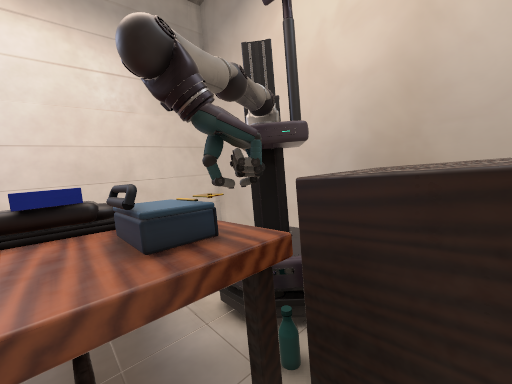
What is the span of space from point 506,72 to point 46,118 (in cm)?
262.5

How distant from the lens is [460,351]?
355 mm

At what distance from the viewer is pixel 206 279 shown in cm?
32.5

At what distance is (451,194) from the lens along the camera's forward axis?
341mm

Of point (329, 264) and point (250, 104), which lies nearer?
point (329, 264)

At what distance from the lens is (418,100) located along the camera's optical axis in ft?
3.769

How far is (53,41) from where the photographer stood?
1.701 meters

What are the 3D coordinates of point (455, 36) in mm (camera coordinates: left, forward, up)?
(-879, 1022, 685)

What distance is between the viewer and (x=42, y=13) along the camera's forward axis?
1.662m

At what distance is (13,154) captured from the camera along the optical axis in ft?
5.143

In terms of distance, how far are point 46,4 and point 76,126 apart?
867 millimetres

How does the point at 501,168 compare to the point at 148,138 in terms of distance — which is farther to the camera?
the point at 148,138

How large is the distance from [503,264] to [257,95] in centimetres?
70.7

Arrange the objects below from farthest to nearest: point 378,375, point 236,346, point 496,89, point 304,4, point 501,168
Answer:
point 304,4, point 496,89, point 236,346, point 378,375, point 501,168

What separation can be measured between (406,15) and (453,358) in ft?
4.730

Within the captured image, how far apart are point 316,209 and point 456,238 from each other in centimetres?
24.1

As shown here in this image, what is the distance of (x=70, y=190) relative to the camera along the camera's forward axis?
58.1 centimetres

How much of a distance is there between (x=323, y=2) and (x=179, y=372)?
1.994 m

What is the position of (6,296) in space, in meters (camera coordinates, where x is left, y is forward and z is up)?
(0.296, 0.275, -0.124)

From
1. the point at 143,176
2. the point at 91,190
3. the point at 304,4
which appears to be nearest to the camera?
the point at 304,4

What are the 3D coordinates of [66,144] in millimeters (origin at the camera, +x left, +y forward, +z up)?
(1431, 1750, 359)

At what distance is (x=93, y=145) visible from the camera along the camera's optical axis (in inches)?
73.27
